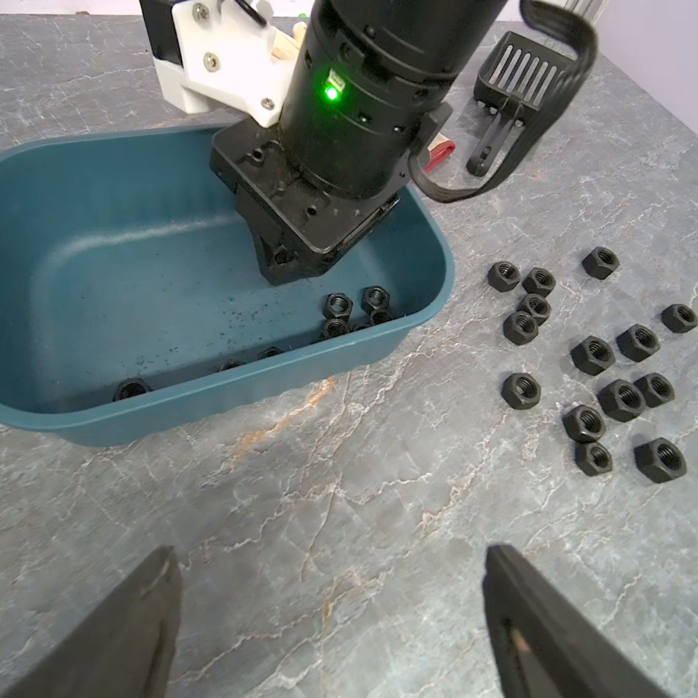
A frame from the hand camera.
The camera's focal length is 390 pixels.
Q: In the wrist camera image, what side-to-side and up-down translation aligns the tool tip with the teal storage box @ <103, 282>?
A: Depth aside, aligning with the teal storage box @ <103, 282> needs a move of 144mm to the left and 7mm up.
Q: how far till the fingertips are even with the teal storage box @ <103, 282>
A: Only counting the approach direction, the teal storage box @ <103, 282> is forward of the fingertip plane by 179mm.
